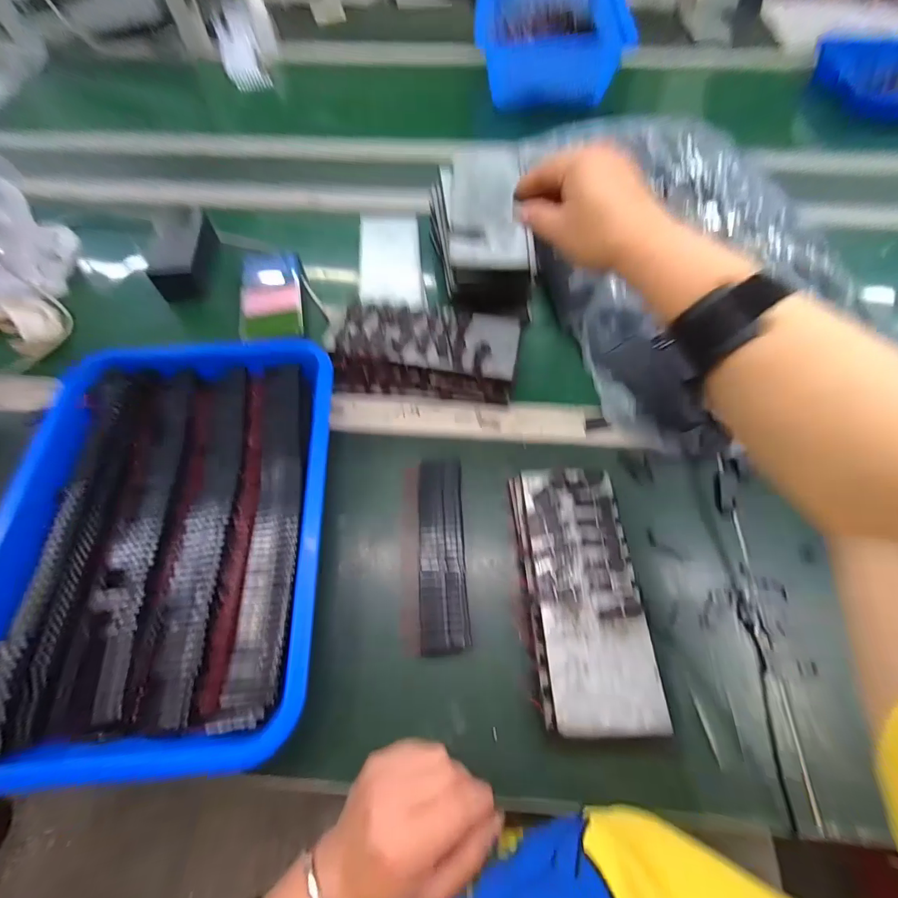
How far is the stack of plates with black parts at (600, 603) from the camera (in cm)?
35.1
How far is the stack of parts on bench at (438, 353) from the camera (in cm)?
45.7
